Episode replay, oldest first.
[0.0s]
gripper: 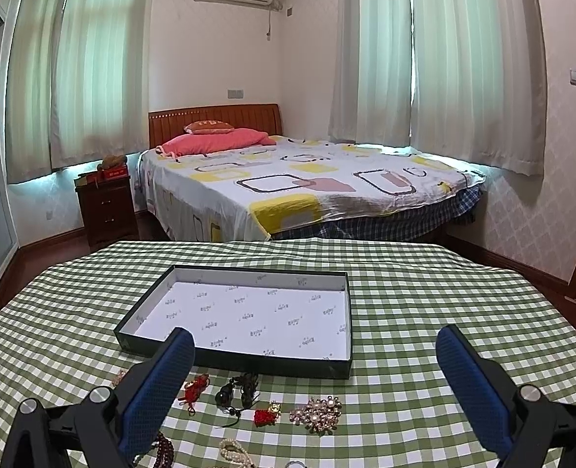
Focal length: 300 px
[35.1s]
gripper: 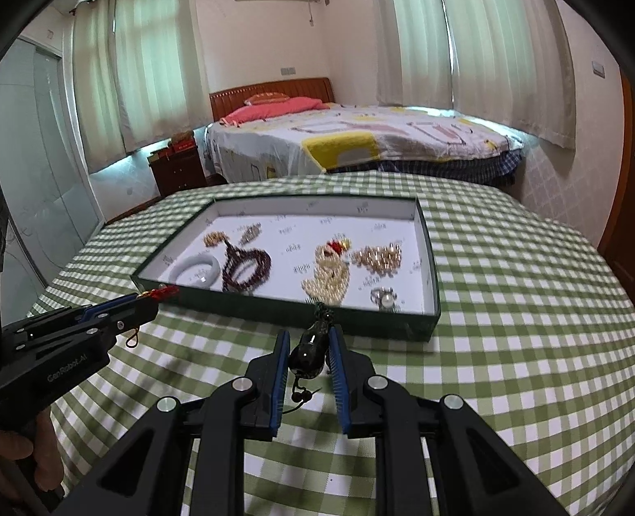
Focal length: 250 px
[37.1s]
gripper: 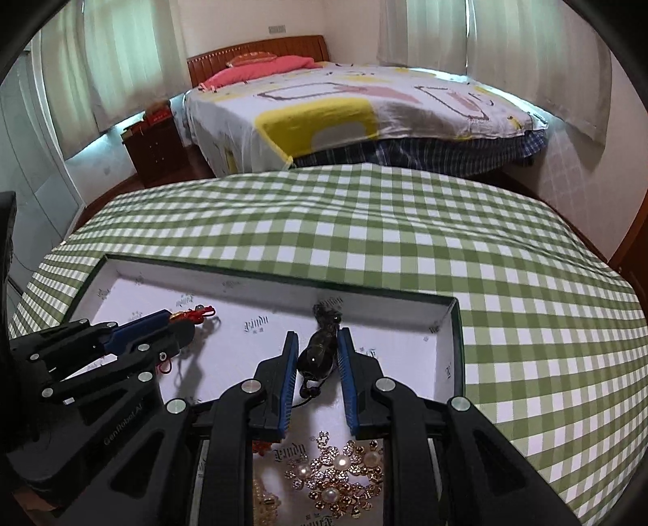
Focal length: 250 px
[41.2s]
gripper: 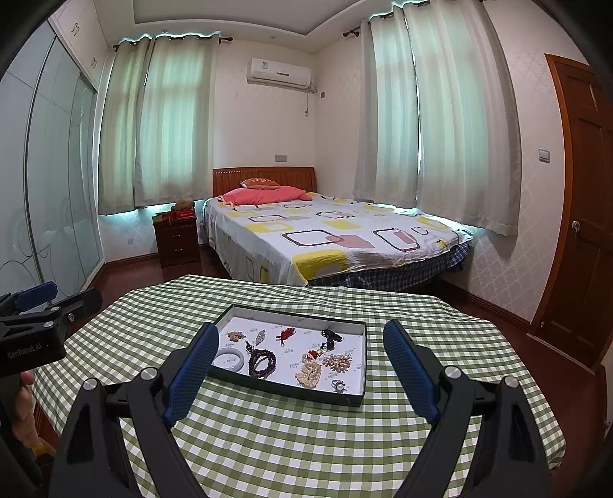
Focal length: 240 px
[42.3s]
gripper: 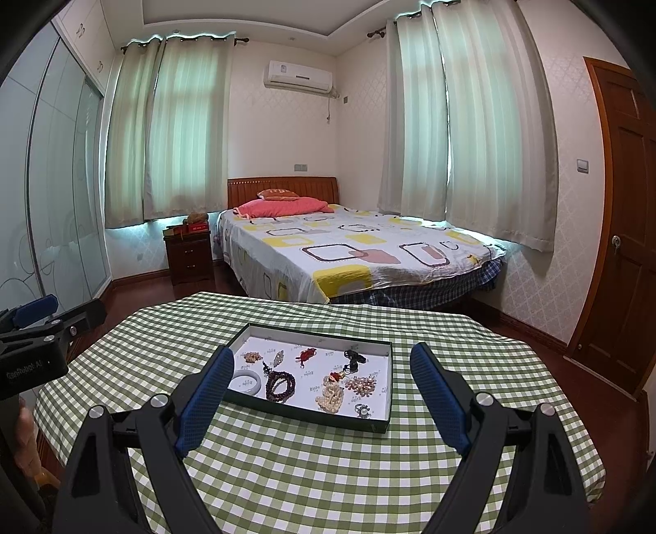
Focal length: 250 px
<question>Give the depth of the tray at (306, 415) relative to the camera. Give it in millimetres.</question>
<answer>It's about 335 mm away.</answer>
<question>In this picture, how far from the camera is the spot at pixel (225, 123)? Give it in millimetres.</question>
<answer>Depth: 2016 mm.</answer>
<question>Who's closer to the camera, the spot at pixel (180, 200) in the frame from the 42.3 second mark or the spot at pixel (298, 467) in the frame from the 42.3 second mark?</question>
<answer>Going with the spot at pixel (298, 467) in the frame from the 42.3 second mark.</answer>
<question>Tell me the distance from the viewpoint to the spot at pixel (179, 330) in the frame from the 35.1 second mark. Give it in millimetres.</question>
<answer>It's roughly 211 mm from the lens.</answer>
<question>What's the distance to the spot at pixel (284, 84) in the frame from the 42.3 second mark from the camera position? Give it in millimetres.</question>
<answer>The spot at pixel (284, 84) in the frame from the 42.3 second mark sits about 2203 mm away.</answer>
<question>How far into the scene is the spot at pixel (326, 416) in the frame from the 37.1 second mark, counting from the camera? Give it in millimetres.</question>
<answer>The depth is 125 mm.</answer>
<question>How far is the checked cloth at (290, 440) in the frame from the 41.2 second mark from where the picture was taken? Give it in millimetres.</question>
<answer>I'd say 264 mm.</answer>
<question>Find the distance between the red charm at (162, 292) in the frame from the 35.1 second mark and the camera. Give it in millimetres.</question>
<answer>The red charm at (162, 292) in the frame from the 35.1 second mark sits about 158 mm away.</answer>
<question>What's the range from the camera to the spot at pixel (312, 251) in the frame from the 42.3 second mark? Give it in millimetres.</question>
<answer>I'd say 999 mm.</answer>
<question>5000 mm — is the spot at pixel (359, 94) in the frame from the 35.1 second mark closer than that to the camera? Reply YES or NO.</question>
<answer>YES.</answer>
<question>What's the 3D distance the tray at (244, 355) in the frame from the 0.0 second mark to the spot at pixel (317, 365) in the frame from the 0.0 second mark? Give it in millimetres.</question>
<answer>Roughly 85 mm.</answer>
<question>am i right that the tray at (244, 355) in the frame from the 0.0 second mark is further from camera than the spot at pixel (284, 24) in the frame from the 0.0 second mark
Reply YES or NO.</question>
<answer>NO.</answer>
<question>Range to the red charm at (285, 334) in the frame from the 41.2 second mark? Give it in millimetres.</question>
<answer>It's about 500 mm away.</answer>
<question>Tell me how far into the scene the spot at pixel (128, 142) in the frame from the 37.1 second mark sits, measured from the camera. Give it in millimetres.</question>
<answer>1247 mm from the camera.</answer>
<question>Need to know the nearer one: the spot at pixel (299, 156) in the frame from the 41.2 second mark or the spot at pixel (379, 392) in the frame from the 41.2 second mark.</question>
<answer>Looks like the spot at pixel (379, 392) in the frame from the 41.2 second mark.</answer>
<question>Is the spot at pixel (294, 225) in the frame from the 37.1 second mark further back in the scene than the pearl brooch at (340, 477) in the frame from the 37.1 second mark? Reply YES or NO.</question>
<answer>YES.</answer>
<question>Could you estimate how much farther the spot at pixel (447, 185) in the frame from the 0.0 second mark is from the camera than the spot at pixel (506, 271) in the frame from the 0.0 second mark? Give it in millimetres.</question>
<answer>Depth difference is 747 mm.</answer>
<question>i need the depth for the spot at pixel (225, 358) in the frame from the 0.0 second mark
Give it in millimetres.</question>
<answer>The depth is 331 mm.</answer>
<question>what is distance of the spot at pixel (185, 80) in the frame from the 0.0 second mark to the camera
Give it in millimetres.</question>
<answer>I'd say 2381 mm.</answer>
